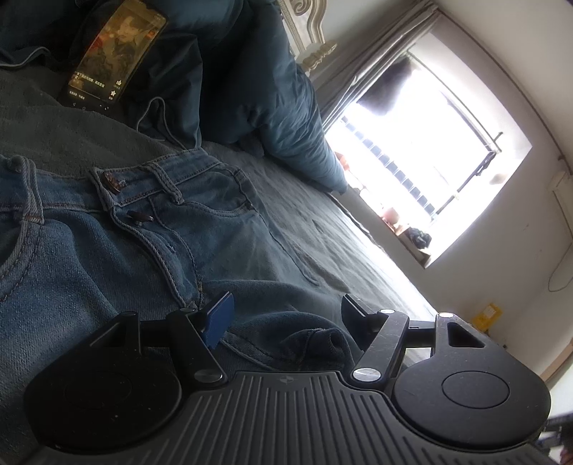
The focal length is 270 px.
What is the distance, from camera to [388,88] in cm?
197.3

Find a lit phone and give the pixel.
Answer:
[114,53]

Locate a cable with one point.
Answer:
[164, 113]

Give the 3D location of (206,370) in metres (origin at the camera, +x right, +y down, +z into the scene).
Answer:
(-0.022, 0.036, 0.064)

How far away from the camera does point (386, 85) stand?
77.06 inches

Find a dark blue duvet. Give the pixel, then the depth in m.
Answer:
(279, 107), 0.476 m

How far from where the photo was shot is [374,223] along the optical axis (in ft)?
6.971

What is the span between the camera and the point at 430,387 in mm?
55

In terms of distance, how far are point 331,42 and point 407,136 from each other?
1394mm

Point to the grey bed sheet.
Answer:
(303,211)

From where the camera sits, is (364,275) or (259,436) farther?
(364,275)

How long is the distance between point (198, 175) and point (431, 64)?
2827 millimetres

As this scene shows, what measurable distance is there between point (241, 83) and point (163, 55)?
16.0 cm

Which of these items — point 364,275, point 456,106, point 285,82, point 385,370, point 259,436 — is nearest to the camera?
point 259,436

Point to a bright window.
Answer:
[423, 161]

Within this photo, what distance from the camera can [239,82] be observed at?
40.2 centimetres

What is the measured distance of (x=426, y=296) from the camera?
80.65 inches

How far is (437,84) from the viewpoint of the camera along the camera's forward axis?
2.092m

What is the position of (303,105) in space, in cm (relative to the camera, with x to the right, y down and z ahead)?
(3.5, -31.0, 57.9)

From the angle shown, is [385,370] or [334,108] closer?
[385,370]

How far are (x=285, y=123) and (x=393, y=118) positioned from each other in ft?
7.627

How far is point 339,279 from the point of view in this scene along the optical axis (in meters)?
0.433
